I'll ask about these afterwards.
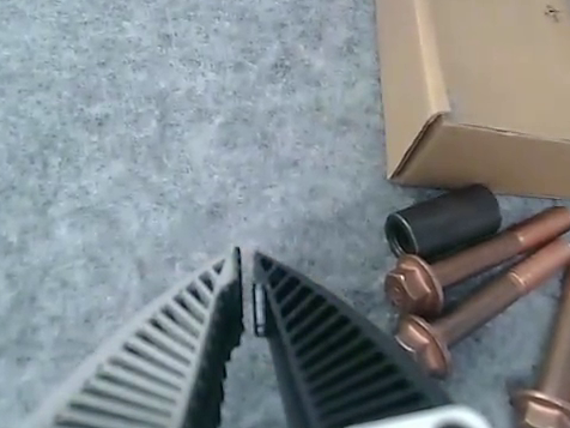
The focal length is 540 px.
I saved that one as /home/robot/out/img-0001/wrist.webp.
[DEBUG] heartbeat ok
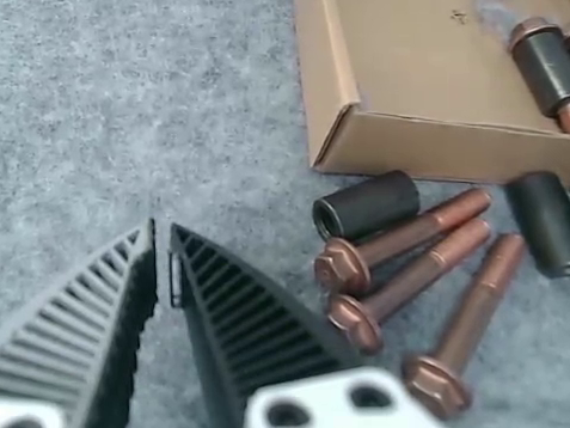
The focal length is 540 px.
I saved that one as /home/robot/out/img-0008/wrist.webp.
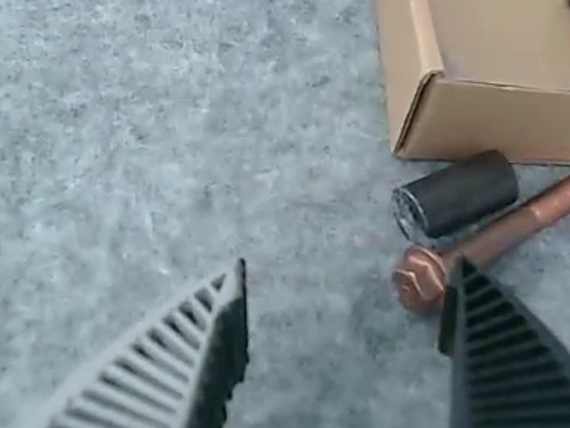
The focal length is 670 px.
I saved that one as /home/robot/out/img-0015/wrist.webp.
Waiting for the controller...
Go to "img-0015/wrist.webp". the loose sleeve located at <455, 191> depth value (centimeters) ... 18
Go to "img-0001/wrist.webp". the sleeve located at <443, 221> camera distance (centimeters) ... 17
